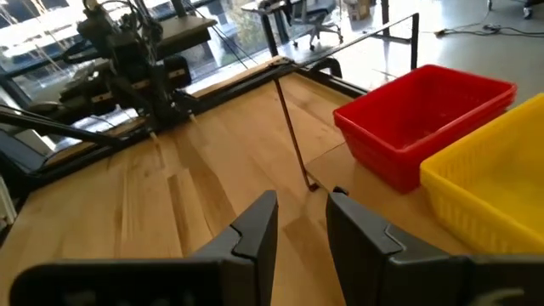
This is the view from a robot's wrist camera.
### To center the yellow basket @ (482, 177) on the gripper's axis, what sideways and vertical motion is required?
right 19.3 cm, then down 6.1 cm

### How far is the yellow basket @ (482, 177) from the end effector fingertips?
25.3 cm

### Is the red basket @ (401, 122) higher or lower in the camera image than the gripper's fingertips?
higher

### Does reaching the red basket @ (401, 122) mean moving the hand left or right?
right

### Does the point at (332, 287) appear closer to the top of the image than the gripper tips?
no

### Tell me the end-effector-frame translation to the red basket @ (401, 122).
right 15.9 cm, then down 3.6 cm, then forward 27.3 cm

